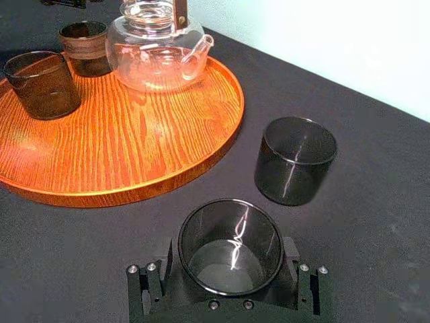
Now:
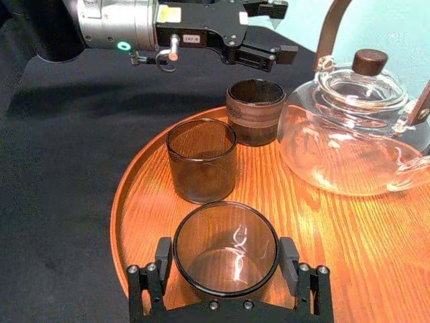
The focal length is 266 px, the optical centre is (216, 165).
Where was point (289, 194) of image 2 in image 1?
[123, 100]
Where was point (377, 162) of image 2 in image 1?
[169, 60]
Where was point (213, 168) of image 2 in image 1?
[50, 84]
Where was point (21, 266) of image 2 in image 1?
out of view
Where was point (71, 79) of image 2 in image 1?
out of view
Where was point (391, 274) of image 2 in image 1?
[187, 125]
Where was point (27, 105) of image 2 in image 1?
out of view
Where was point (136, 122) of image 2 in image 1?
out of view
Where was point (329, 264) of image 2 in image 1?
[149, 130]
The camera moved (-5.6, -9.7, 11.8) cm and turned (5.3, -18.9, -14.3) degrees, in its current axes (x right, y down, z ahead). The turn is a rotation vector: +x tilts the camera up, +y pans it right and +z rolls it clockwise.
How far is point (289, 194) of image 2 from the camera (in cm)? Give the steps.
In image 1: (123, 100)
Lens distortion: small
Corrected for the turn = (123, 100) rotated by (-5.3, 18.9, 14.3) degrees = (229, 119)
Parallax in y = 119 - 194 = -75 px
Pixels from centre = 119 - 165 = -46 px
Depth = (focal length * move down - pixels from centre * move ahead) / parallax = (266 * (-9.7) - (-46) * 11.8) / (-75) = (-2580.2 - (-542.8)) / (-75) = -2037.4 / (-75) = 27.2 cm
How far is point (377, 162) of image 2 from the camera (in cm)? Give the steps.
In image 1: (169, 60)
Lens distortion: small
Corrected for the turn = (169, 60) rotated by (-5.3, 18.9, 14.3) degrees = (281, 89)
Parallax in x = 281 - 377 = -96 px
Pixels from centre = 281 - 216 = 65 px
Depth = (focal length * move right - pixels from centre * move ahead) / parallax = (266 * (-5.6) - 65 * 11.8) / (-96) = (-1489.6 - 767) / (-96) = -2256.6 / (-96) = 23.5 cm
